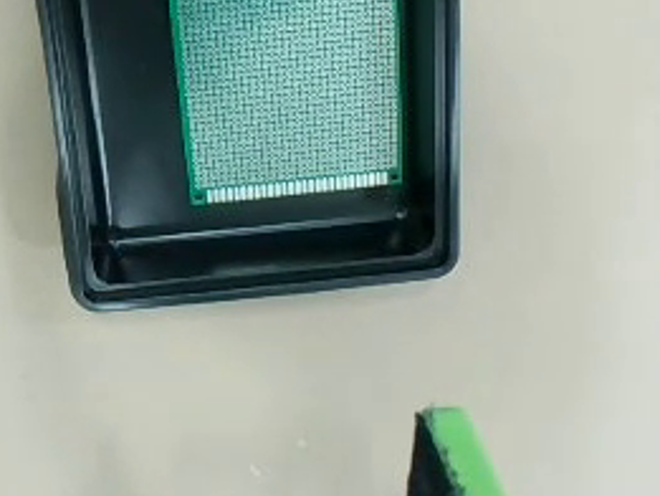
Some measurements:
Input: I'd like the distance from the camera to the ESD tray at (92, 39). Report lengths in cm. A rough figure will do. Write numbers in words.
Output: Thirty centimetres.
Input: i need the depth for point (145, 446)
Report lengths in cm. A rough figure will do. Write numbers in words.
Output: Thirty-eight centimetres.
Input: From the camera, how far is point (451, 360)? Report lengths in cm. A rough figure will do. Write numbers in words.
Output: Thirty-nine centimetres.
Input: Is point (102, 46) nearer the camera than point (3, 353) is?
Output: Yep.
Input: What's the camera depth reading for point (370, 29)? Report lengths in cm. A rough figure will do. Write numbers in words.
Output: Thirty-one centimetres.
